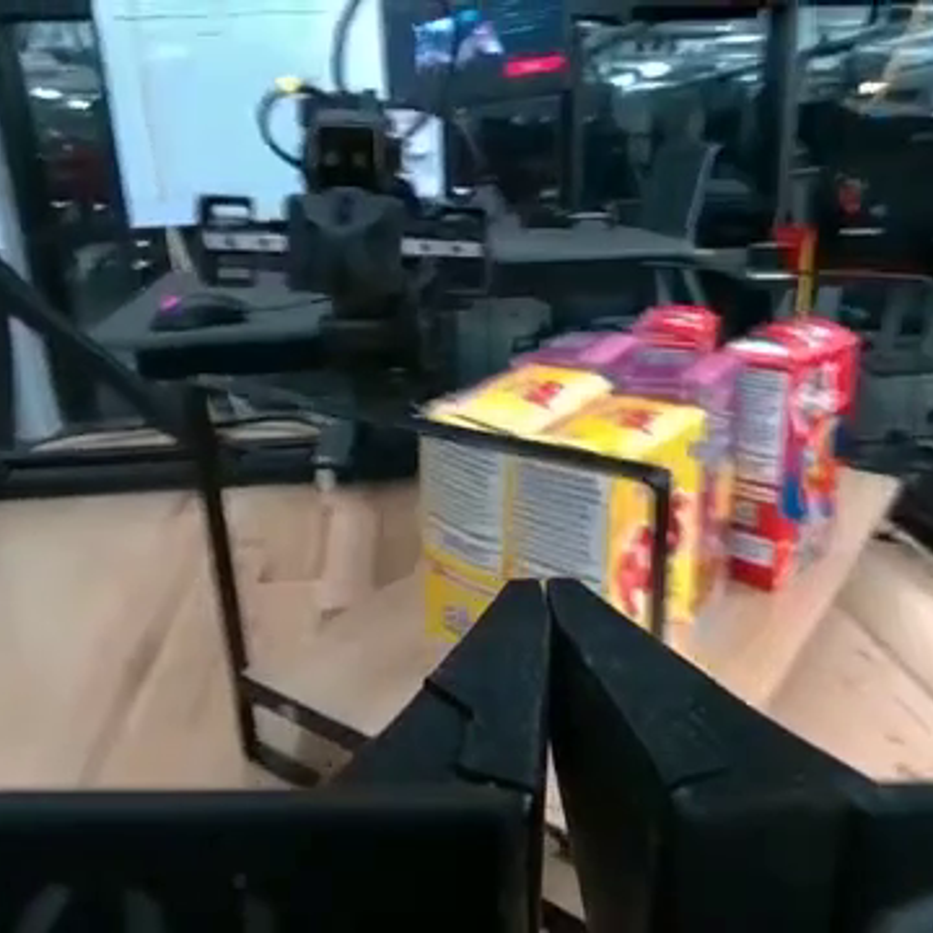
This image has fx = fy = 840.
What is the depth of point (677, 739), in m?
0.064
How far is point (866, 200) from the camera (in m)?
2.167
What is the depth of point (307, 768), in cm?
37.5
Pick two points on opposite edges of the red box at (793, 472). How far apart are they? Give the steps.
Real size ≈ 12.9 cm
Opposite edges: (793, 322), (793, 574)
Apparent size = 574 - 322 = 252 px
